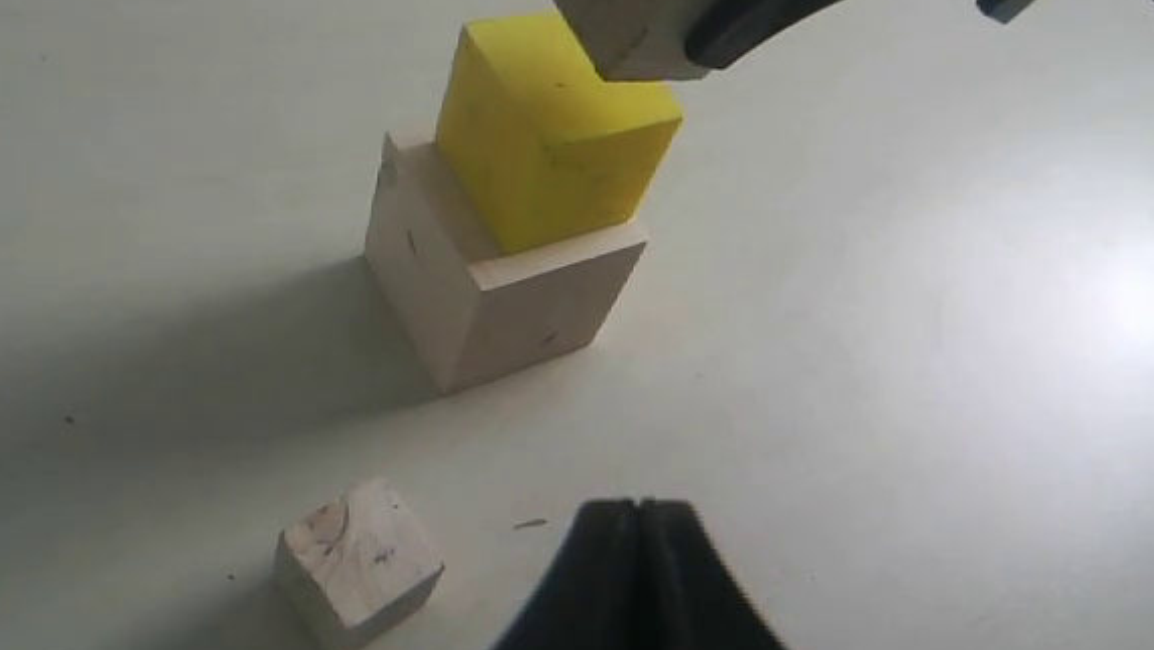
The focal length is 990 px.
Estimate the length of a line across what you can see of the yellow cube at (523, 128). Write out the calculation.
Real span: about 8.1 cm
Edges: (449, 79), (636, 203)
Apparent span = sqrt((636 - 449)^2 + (203 - 79)^2) = 224 px
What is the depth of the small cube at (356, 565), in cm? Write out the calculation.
Real span: about 4.9 cm
Edges: (295, 607), (418, 525)
Apparent span = sqrt((418 - 295)^2 + (607 - 525)^2) = 148 px
Depth = focal length * real span / apparent span = 990 * 4.9 / 148 = 32.8 cm
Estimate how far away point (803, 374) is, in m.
0.487
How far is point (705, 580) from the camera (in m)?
0.095
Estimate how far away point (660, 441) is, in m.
0.437
